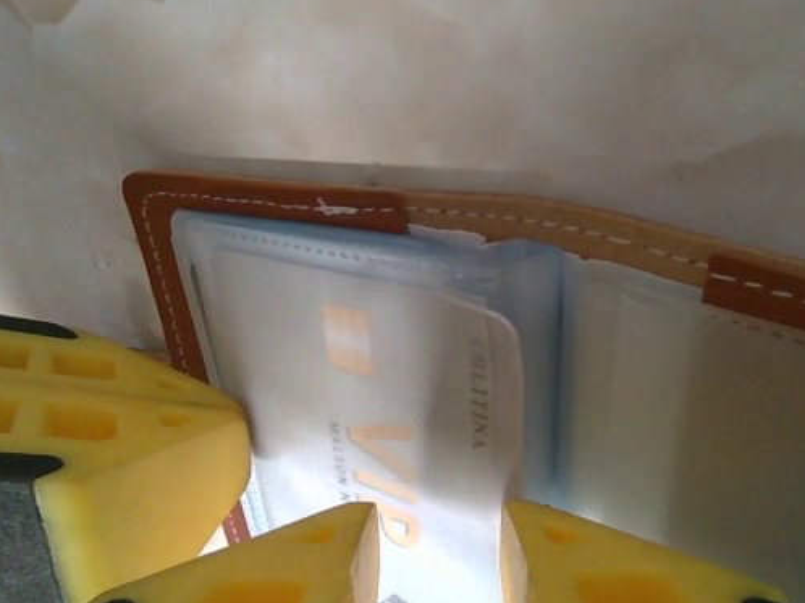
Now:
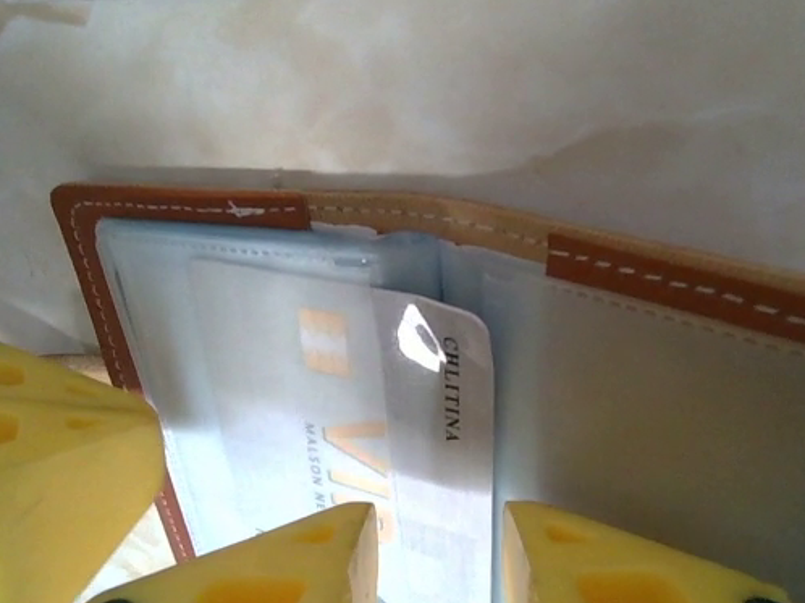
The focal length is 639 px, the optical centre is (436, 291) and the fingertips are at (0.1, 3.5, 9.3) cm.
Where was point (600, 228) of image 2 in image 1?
[762, 248]
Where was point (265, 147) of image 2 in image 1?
[362, 140]
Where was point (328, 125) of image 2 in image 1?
[437, 118]
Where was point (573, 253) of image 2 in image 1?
[741, 278]
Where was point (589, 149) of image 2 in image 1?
[750, 155]
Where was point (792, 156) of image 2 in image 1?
out of view
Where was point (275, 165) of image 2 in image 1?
[372, 160]
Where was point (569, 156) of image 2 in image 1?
[725, 162]
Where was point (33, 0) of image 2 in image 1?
out of view
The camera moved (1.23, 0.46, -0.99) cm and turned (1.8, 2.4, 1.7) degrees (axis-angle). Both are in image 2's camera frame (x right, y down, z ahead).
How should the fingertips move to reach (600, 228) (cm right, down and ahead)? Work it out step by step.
In image 1: (762, 248)
Lens distortion: small
Without the rotation = (762, 248) rotated by (-1.8, -2.4, -1.7) degrees = (727, 260)
Shift in x = 727 - 600 = 127 px
Pixels from centre = 727 - 436 = 291 px
Depth = (focal length * move right - pixels from centre * move ahead) / shift = (639 * 1.23 - 291 * (-0.99)) / 127 = (785.97 - (-288.09)) / 127 = 1074.06 / 127 = 8.5 cm
Right of the camera = (x - centre x) * depth / focal length = (600 - 436) * 8.5 / 639 = 2.2 cm
Down from the camera = (y - centre y) * depth / focal length = (228 - 291) * 8.5 / 639 = -0.8 cm
Offset = (right, down, depth) - fingertips = (2.2, -0.8, 8.5) - (0.1, 3.5, 9.3) = (2.1, -4.3, -0.8) cm
Is that point where the fingertips would close? no
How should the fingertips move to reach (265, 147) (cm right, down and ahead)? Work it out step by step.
In image 1: (362, 140)
Lens distortion: small
Without the rotation = (362, 140) rotated by (-1.8, -2.4, -1.7) degrees = (331, 163)
Shift in x = 331 - 265 = 66 px
Pixels from centre = 331 - 436 = -105 px
Depth = (focal length * move right - pixels from centre * move ahead) / shift = (639 * 1.23 - (-105) * (-0.99)) / 66 = (785.97 - 103.95) / 66 = 682.02 / 66 = 10.3 cm
Right of the camera = (x - centre x) * depth / focal length = (265 - 436) * 10.3 / 639 = -2.8 cm
Down from the camera = (y - centre y) * depth / focal length = (147 - 291) * 10.3 / 639 = -2.3 cm
Offset = (right, down, depth) - fingertips = (-2.8, -2.3, 10.3) - (0.1, 3.5, 9.3) = (-2.9, -5.8, 1.0) cm
Is that point where the fingertips would close? no
